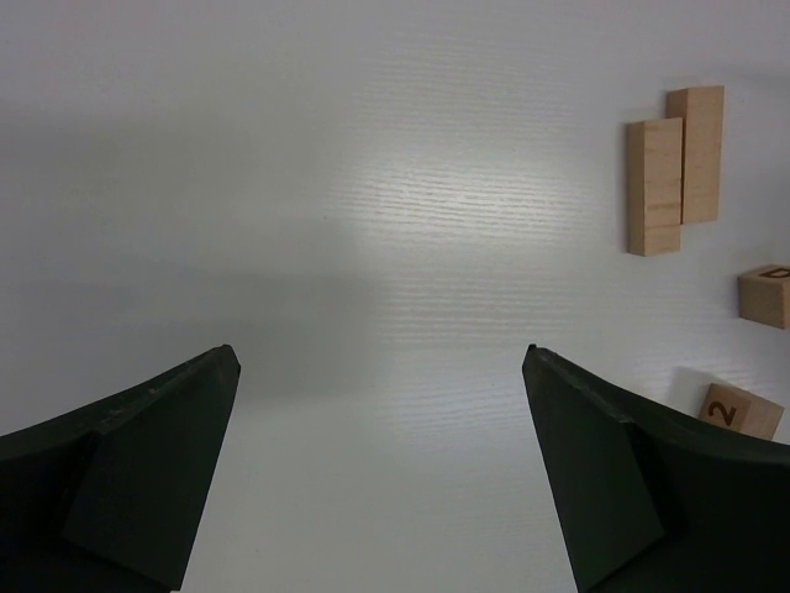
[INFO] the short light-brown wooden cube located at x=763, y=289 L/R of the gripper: right
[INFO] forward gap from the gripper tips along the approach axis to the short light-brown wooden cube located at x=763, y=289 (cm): 11.2
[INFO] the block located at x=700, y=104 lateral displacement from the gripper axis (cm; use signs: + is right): +17.5
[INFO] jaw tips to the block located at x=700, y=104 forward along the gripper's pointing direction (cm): 16.9
